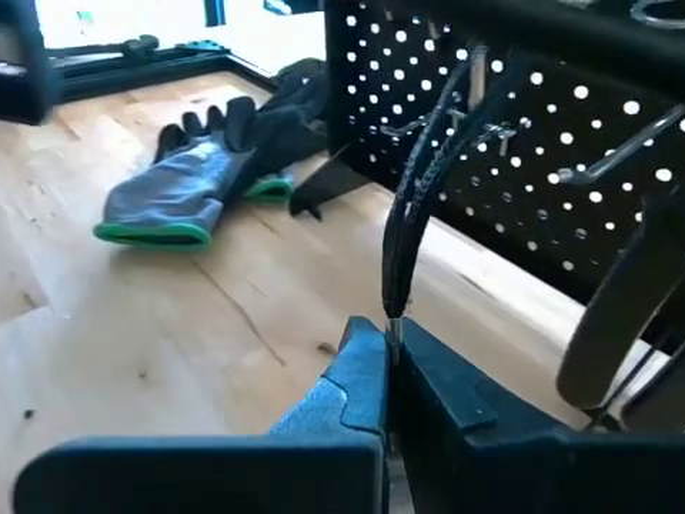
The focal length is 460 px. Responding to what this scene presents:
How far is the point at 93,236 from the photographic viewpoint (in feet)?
1.142

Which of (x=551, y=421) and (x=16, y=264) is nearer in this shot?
(x=551, y=421)

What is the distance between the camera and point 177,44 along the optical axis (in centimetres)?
66.3

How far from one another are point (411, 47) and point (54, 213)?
0.301 m

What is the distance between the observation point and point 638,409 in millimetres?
172

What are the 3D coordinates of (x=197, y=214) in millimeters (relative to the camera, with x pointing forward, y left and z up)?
(324, 101, 29)

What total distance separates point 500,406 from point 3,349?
11.64 inches

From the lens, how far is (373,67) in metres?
0.333

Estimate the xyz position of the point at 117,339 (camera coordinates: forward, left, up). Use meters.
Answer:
(0.272, 0.132, -0.048)

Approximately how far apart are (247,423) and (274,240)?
15.3 cm

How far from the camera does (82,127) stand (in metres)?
0.495

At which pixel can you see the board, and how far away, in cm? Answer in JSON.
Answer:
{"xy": [567, 130], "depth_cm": 24.4}

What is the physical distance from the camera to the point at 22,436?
0.731ft

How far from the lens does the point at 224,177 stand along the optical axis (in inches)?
14.35

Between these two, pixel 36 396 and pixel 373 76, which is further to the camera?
pixel 373 76

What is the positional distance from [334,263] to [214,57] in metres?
0.456

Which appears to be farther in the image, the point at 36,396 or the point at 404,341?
the point at 36,396

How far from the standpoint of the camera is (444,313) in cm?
29.8
